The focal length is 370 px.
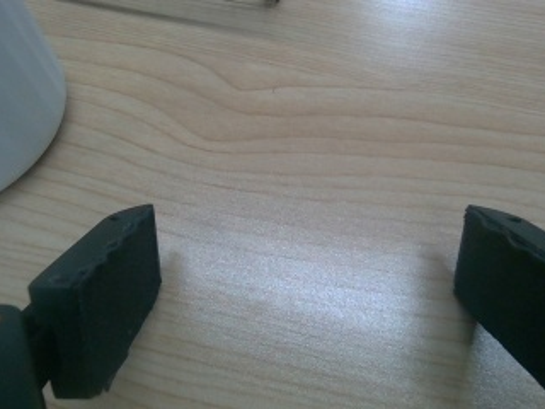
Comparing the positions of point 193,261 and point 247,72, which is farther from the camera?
point 247,72

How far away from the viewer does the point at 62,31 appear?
15.1 centimetres

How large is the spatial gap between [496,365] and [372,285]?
0.035 m

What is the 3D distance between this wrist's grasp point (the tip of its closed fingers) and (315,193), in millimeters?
13

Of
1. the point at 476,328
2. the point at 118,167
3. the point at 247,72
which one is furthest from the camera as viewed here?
the point at 247,72

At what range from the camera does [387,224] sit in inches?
4.34

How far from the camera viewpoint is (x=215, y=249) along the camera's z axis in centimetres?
10.7

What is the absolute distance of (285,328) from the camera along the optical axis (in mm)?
96

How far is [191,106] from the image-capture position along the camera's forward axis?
13.2 cm

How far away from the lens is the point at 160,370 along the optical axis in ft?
0.299

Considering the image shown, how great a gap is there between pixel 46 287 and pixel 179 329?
4.4 centimetres

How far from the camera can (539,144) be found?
0.407 ft

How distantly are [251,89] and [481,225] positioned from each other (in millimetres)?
91

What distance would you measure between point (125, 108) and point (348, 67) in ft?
0.277

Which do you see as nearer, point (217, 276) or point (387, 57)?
point (217, 276)

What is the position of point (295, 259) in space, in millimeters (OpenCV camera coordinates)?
(7, 16, 105)

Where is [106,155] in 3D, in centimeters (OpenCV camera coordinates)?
(-5.5, -1.6, 12.2)

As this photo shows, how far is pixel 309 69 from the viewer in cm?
14.1

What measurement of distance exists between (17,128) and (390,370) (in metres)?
0.122

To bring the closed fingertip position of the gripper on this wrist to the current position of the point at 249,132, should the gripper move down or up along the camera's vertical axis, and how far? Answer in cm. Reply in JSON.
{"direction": "up", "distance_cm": 3.3}

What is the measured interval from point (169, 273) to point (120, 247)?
0.034m

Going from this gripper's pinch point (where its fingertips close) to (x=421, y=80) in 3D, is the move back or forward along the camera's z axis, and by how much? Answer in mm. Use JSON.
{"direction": "forward", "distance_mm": 26}

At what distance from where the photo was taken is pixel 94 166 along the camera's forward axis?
12.0cm

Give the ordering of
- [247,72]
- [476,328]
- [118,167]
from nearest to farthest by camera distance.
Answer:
[476,328]
[118,167]
[247,72]

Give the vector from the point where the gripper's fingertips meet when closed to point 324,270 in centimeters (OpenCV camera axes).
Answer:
(0.5, 1.0, -0.8)

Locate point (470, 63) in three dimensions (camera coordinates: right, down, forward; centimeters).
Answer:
(7.7, -5.5, 14.2)
